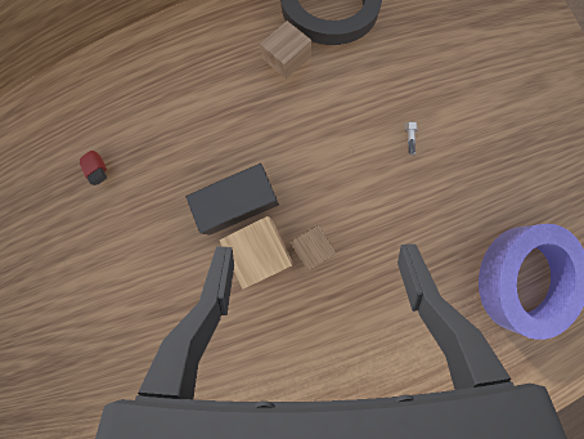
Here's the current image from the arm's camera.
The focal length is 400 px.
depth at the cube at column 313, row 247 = 14 in
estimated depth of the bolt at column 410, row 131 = 15 in
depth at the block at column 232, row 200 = 14 in
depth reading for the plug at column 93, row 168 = 15 in
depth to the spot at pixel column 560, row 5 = 16 in
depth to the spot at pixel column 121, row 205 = 16 in
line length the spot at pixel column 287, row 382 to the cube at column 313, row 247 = 6 in
